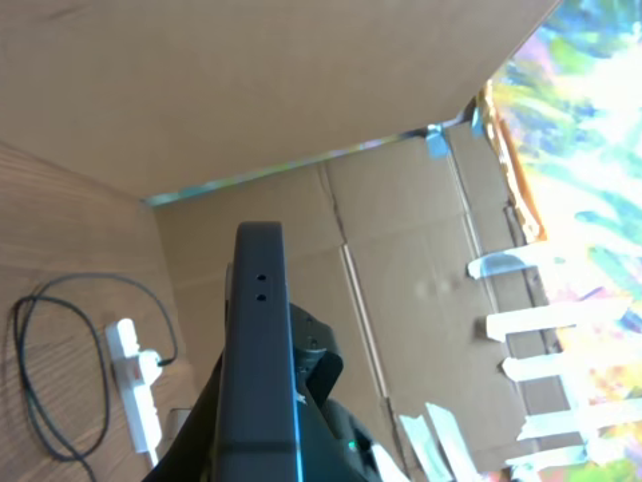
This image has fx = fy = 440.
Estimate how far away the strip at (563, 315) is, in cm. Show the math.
True size ≈ 33.1 cm
Opposite edges: (487, 329), (627, 305)
Apparent size = sqrt((627 - 487)^2 + (329 - 305)^2) = 142 px
Distance from the camera = focal length * true size / apparent size = 440 * 33.1 / 142 = 102.6 cm
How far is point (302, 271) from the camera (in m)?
1.051
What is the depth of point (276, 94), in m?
0.637
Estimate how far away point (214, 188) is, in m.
1.079
